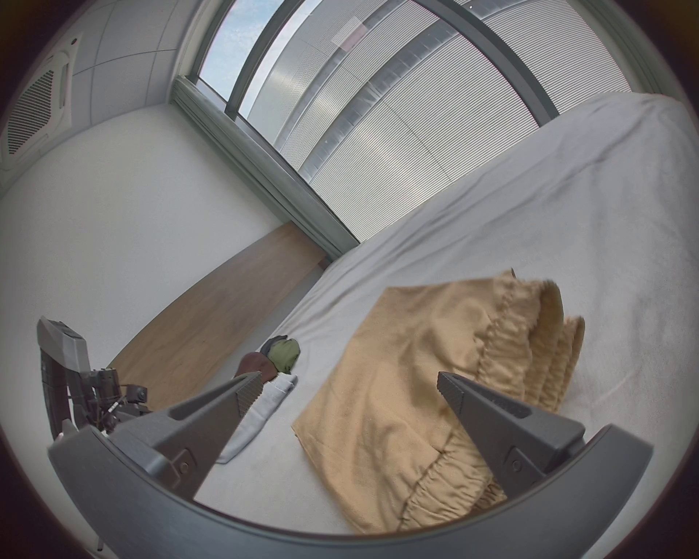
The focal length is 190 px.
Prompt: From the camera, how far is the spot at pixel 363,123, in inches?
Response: I'd say 35.3 inches.

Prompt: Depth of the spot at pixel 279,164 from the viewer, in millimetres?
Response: Approximately 1190 millimetres.

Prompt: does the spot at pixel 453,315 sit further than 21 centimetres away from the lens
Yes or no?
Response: no

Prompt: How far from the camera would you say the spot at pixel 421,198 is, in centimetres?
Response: Somewhere near 101.5 centimetres.

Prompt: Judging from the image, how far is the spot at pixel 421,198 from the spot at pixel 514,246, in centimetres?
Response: Best guess: 94.6 centimetres.

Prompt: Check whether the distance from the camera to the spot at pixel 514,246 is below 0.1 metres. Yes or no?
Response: no

